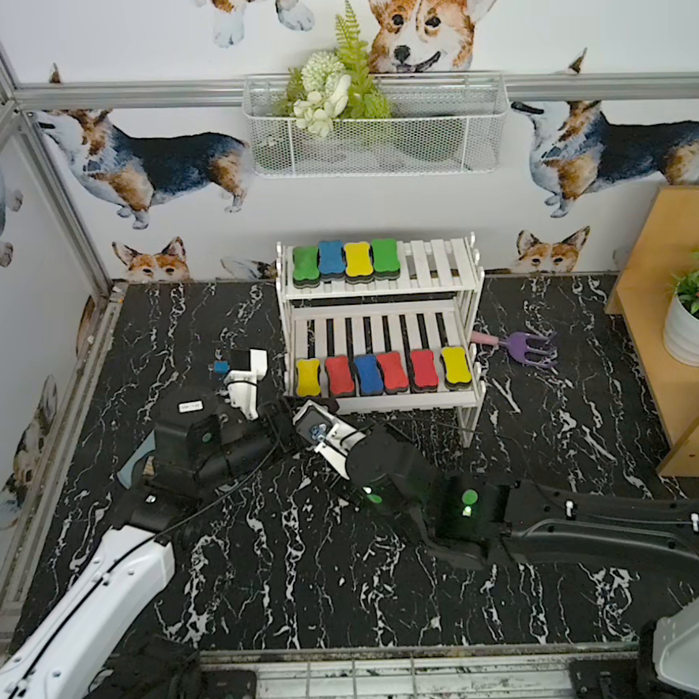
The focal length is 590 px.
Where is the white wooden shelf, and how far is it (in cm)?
(436, 289), 84.9 cm
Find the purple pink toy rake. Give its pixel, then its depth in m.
(521, 343), 1.131 m
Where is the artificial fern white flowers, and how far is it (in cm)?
(328, 88), 80.3 cm
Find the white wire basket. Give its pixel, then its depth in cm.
(431, 113), 95.5 cm
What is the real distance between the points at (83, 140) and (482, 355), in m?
0.810
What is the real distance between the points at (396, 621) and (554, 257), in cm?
79.7
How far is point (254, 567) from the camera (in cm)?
86.5
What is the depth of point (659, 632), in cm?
65.6
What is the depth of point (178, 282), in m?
1.257
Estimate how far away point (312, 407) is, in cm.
64.8
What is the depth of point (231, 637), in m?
0.808
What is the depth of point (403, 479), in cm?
53.6
